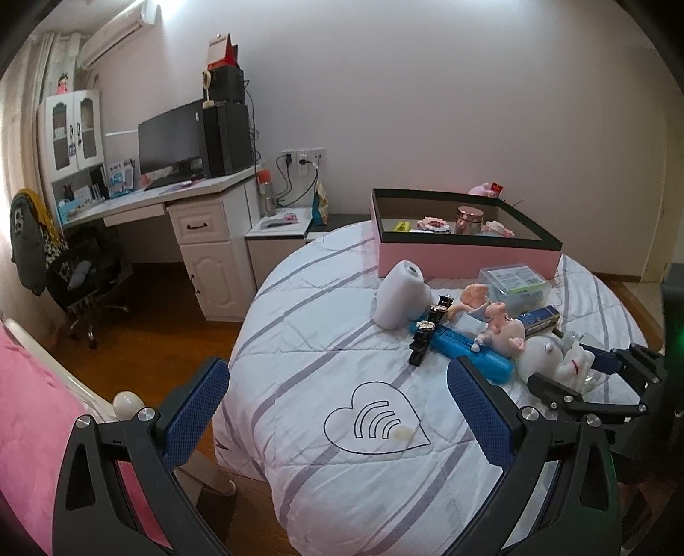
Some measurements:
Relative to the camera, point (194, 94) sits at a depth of 1120 millimeters.
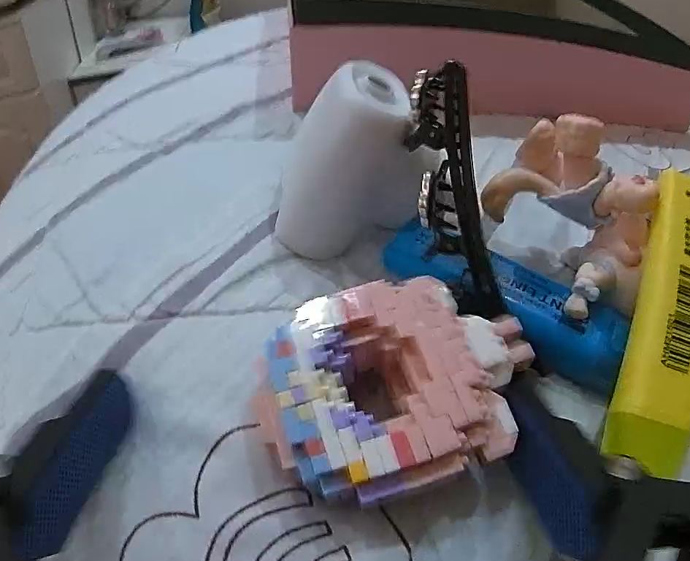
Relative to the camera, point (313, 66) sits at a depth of 193 millimeters.
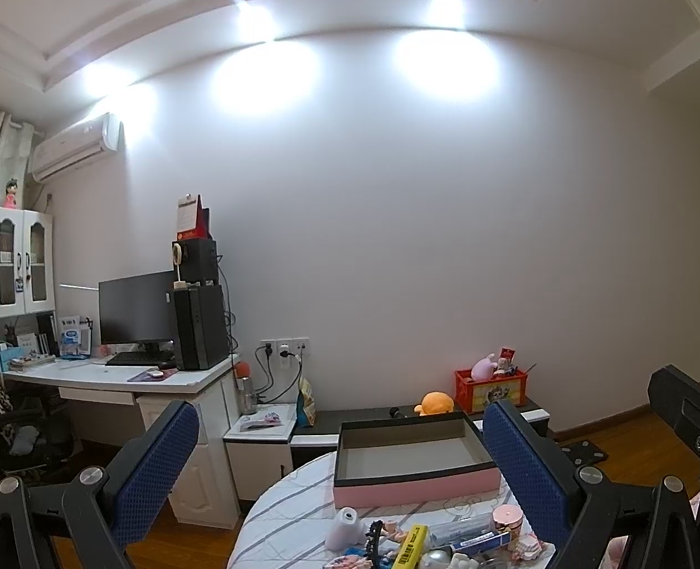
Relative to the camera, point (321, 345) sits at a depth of 1658 millimeters.
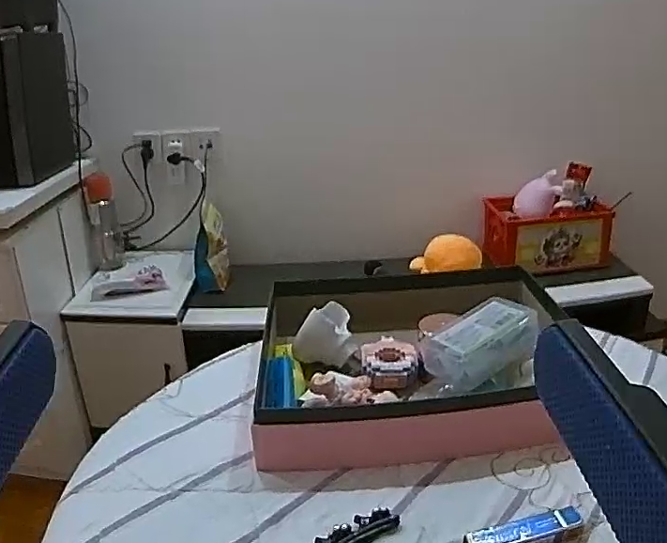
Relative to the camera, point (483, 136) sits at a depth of 1526 millimeters.
